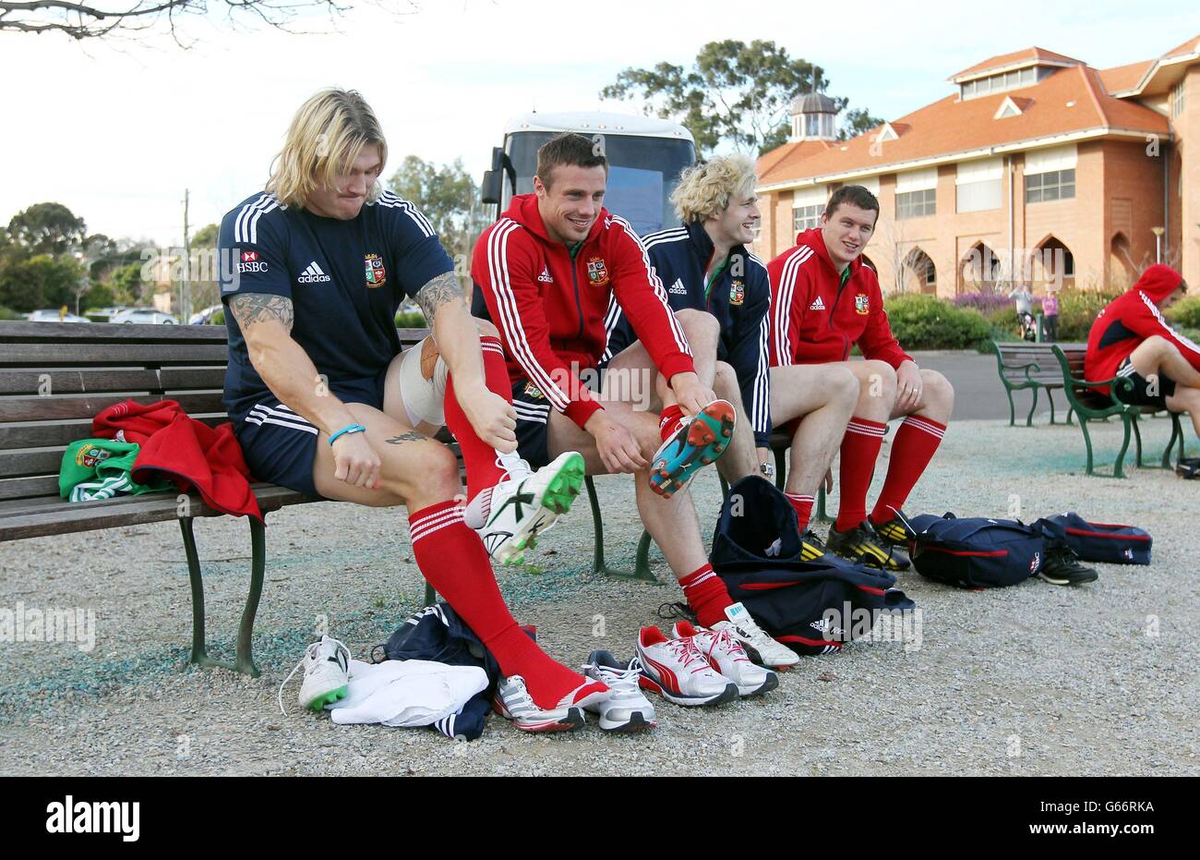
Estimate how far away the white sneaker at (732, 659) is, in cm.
315.6
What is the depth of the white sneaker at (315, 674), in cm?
289.5
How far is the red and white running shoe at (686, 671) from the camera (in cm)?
305.3
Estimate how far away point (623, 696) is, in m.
2.816
